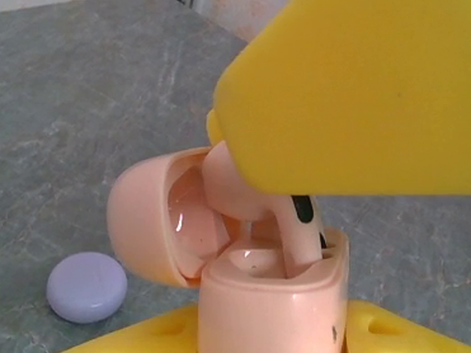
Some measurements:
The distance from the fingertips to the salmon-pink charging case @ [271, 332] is 3.3 cm.
